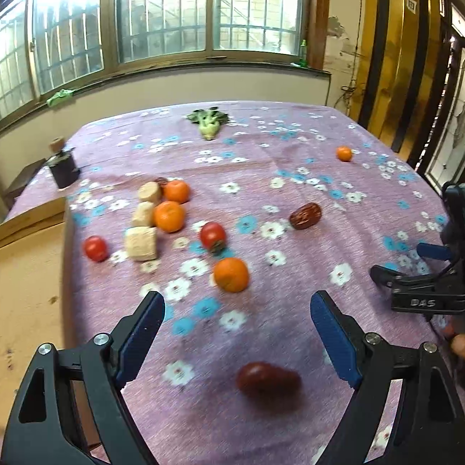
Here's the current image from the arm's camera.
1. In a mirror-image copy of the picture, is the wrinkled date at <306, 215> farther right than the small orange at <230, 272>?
no
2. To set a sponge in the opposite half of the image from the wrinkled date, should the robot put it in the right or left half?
left
